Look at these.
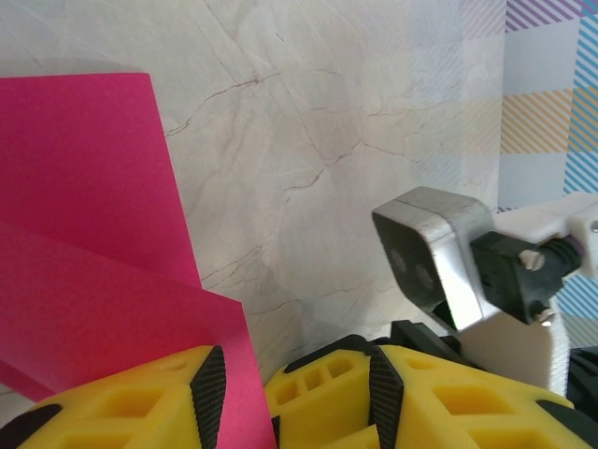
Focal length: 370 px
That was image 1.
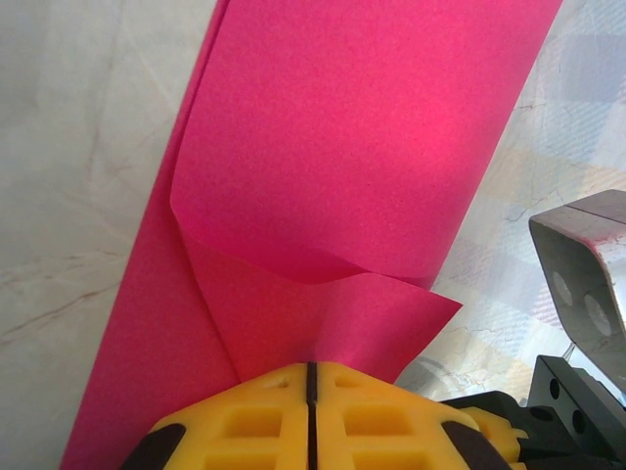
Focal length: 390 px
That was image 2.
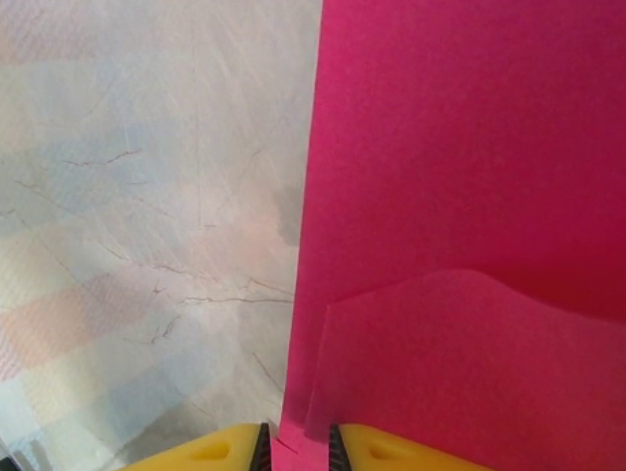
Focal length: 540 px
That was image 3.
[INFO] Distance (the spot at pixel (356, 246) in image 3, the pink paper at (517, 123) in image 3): 0.027m.
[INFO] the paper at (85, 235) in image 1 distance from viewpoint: 0.091m.
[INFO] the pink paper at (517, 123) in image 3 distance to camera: 0.054m.
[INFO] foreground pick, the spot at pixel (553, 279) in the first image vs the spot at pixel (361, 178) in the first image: The spot at pixel (553, 279) in the first image.
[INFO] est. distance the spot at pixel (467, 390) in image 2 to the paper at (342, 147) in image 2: 0.191m.
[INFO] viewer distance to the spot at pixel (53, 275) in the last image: 0.177m.
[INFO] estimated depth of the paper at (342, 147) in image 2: 0.077m.
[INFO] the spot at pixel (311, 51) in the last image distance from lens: 0.070m.
